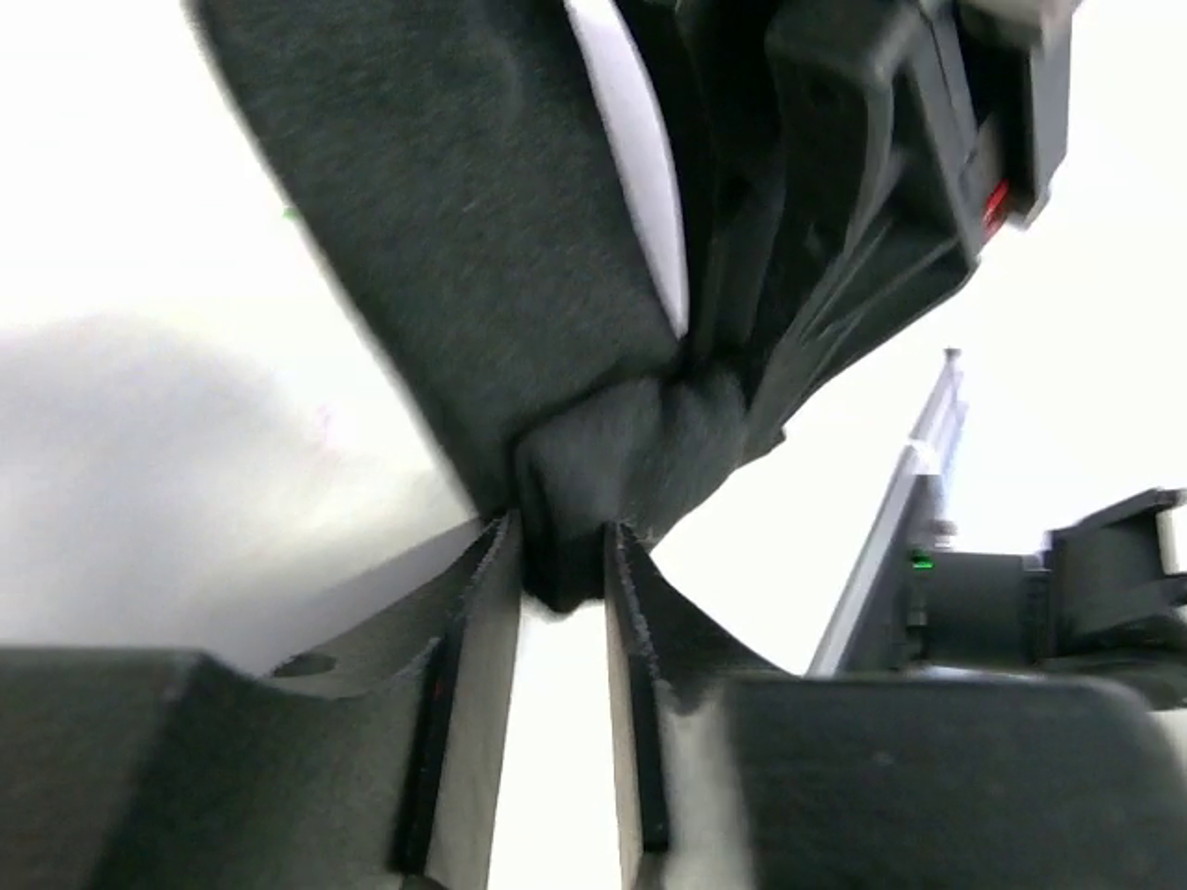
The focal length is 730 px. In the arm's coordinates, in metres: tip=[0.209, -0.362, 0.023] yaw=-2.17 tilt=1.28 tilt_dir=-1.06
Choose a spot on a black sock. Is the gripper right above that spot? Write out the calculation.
Black sock: at (464, 223)
Going straight down, the gripper lands at: (561, 535)
Gap right in the picture ~ -0.021 m
Gap up in the picture ~ 0.062 m
Picture right, in the arm's axes = (cos(yaw), sin(yaw)) = (cos(-2.17), sin(-2.17)) = (-0.564, -0.826)
Picture up, in the arm's axes = (-sin(yaw), cos(yaw)) = (0.826, -0.564)
Move = gap right * picture right + gap up * picture up = -0.021 * (-0.564, -0.826) + 0.062 * (0.826, -0.564) = (0.063, -0.018) m
Target = tip + move = (0.209, -0.362) + (0.063, -0.018) = (0.272, -0.380) m
Length of the move = sqrt(0.063**2 + (-0.018)**2) = 0.066 m
Lined up (within 0.02 m)? 0.066 >= 0.02, so no
